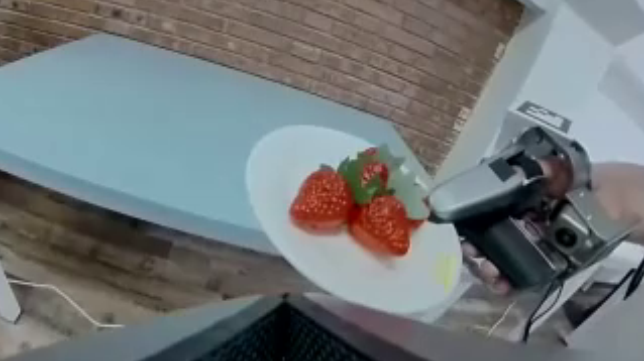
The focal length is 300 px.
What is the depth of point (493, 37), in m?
1.10
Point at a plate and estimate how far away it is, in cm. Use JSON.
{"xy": [406, 285], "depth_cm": 15.1}
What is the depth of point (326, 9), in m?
1.05
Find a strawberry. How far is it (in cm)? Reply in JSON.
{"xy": [319, 206], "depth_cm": 15.9}
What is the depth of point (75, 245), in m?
1.07
